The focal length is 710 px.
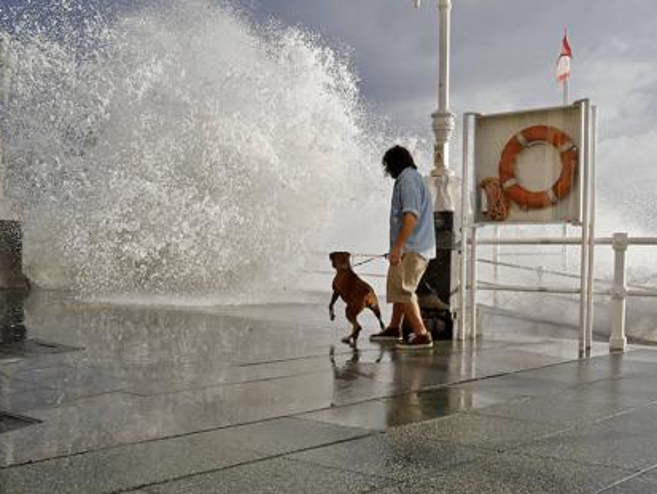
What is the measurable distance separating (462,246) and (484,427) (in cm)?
443

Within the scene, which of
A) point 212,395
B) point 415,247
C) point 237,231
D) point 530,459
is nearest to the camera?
point 530,459

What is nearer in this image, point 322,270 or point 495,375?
point 495,375

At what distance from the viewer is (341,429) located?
410 cm

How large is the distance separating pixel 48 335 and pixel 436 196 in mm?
4753

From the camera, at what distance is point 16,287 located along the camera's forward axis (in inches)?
648

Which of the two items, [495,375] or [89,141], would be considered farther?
[89,141]

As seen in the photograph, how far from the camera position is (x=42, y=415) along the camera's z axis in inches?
174

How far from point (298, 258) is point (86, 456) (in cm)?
1278

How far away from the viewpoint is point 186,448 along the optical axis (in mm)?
3658

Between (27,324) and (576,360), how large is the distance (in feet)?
22.1

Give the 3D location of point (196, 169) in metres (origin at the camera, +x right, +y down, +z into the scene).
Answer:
(-2.82, -1.65, 15.45)

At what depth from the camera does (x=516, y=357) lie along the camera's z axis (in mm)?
7073

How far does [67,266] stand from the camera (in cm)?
1862

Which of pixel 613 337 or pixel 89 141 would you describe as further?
pixel 89 141

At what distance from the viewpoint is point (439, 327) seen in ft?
28.0

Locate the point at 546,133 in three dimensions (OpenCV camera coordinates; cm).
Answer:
(237, -124, 770)

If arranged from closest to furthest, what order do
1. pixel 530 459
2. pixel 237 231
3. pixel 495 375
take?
pixel 530 459, pixel 495 375, pixel 237 231

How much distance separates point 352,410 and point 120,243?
11421 millimetres

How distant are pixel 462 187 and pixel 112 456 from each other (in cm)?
557

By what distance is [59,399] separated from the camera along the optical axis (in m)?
4.89

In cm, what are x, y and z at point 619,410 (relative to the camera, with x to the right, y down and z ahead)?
(191, 107, 461)

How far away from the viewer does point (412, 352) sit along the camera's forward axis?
7380 mm
